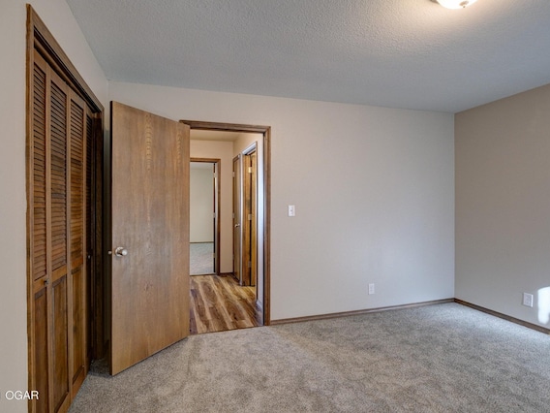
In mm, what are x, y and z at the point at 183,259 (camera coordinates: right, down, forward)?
(-857, 495, 2908)

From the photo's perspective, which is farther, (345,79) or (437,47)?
(345,79)

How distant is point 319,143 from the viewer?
349 centimetres

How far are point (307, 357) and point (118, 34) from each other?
110 inches

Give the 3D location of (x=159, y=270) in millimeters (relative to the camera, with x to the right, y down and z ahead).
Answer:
(-986, 550, 2647)

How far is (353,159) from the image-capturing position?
3629 millimetres

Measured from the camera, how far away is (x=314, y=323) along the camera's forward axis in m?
3.35

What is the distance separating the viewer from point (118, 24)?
78.6 inches

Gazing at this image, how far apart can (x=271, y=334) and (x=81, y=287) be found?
5.64 feet

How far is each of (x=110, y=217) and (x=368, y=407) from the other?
217 cm

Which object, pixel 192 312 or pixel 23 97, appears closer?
pixel 23 97

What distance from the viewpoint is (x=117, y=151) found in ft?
7.62

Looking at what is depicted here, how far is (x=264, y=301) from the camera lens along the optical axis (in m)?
3.29

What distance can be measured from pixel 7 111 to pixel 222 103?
2.23 metres

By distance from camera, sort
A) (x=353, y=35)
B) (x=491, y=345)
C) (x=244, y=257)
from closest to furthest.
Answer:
(x=353, y=35)
(x=491, y=345)
(x=244, y=257)

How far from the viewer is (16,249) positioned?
3.92ft

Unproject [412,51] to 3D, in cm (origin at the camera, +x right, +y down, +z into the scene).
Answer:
(104, -117, 234)

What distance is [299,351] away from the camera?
2.68m

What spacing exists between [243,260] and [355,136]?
254cm

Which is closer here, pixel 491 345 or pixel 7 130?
pixel 7 130

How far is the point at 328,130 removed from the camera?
353 centimetres

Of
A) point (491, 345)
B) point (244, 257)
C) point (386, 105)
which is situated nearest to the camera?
point (491, 345)

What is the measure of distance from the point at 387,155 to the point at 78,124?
3.17m
